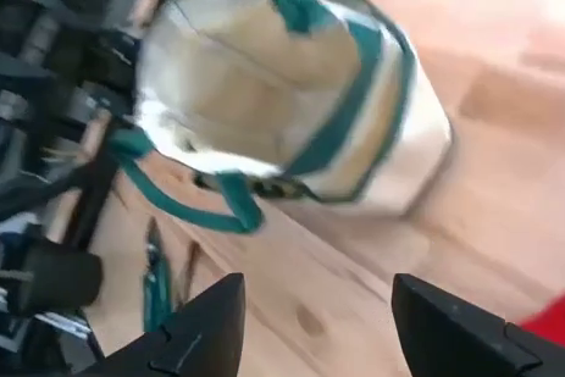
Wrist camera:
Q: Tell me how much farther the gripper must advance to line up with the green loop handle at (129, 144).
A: 17.7 cm.
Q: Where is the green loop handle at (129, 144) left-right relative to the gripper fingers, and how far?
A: Left: 12.1 cm.
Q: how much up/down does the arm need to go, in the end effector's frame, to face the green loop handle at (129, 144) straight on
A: Up: 0.8 cm.
